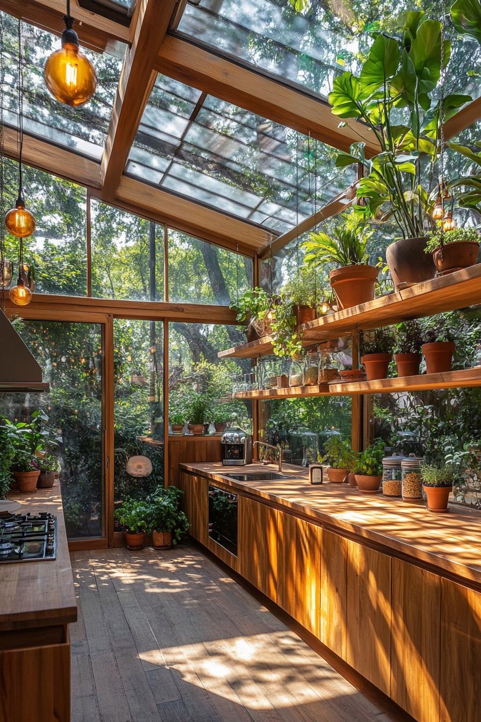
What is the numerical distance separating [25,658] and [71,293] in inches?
174

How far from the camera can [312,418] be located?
15.6ft

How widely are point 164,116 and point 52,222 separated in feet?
5.90

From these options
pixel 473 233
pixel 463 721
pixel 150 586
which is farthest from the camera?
pixel 150 586

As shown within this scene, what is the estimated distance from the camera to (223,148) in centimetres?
467

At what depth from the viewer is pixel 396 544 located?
89.1 inches

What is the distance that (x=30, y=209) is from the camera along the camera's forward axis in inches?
219

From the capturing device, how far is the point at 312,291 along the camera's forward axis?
4.07m

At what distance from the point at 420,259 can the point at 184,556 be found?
146 inches

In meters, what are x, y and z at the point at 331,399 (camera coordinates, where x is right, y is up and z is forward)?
(0.73, -0.31, 4.50)

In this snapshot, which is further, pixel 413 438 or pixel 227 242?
pixel 227 242

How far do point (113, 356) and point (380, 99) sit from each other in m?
3.72

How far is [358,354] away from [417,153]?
1.50m

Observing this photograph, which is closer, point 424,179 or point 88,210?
point 424,179

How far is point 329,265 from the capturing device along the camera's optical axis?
4.47m

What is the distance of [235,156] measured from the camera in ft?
15.5

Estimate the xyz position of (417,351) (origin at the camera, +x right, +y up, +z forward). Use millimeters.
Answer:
(935, 49, 2957)

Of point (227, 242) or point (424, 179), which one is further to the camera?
point (227, 242)

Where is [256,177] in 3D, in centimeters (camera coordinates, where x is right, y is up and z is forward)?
(14, 161, 491)

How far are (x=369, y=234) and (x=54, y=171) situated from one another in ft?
11.8

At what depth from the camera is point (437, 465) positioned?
291 centimetres

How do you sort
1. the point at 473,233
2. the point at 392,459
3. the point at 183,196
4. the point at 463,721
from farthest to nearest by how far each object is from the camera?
1. the point at 183,196
2. the point at 392,459
3. the point at 473,233
4. the point at 463,721

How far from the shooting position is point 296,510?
328cm
